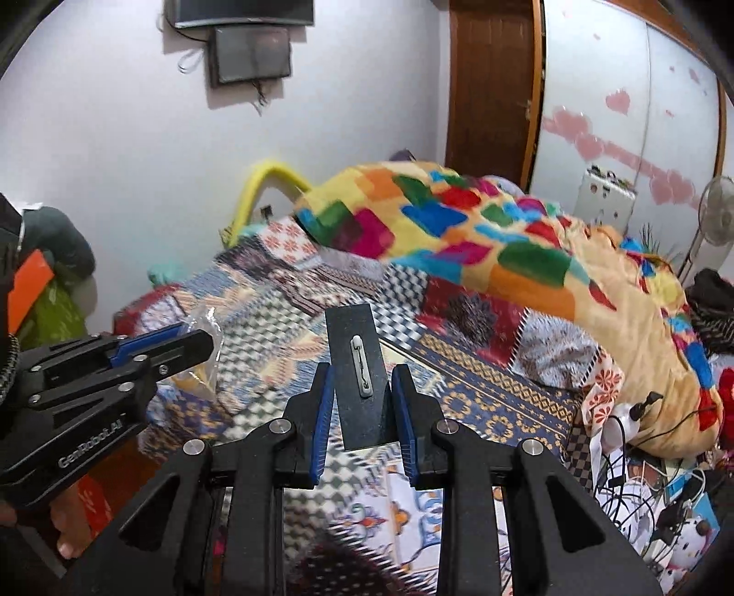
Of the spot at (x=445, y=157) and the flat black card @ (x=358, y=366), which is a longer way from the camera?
spot at (x=445, y=157)
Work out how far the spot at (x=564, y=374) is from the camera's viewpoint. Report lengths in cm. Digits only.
38.5
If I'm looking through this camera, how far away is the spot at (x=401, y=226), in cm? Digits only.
68.8
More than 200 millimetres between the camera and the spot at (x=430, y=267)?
Yep.
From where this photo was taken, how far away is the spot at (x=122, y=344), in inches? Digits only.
4.5
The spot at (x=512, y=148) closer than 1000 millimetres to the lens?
Nope.
